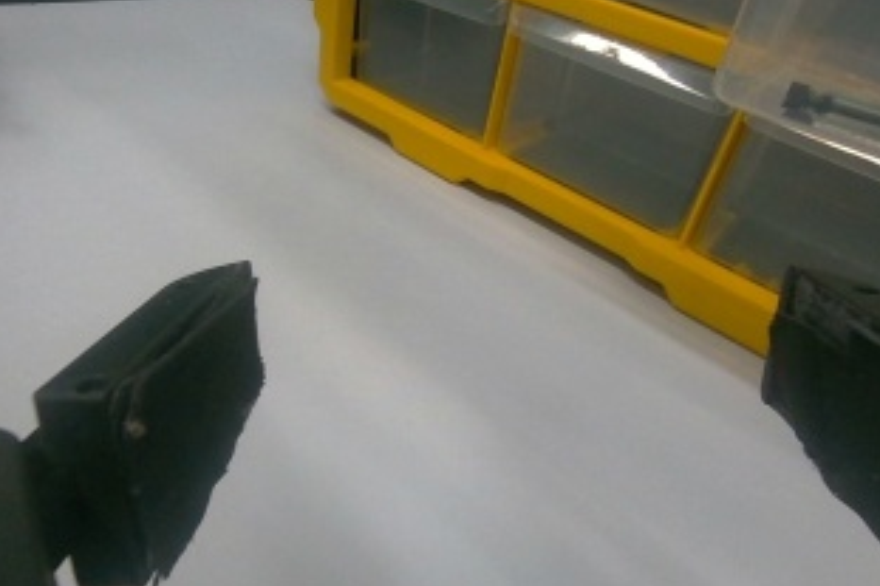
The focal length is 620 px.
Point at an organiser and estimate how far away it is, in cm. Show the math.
Pixel: (615, 114)
Edge pixels: (513, 89), (708, 158)
Apparent size = √((708 − 513)² + (158 − 89)²) = 207 px
True size ≈ 10.7 cm
Distance from the camera = focal length × true size / apparent size = 620 × 10.7 / 207 = 32.0 cm
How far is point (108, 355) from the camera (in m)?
0.068
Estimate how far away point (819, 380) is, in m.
0.082
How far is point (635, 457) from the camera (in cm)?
22.0
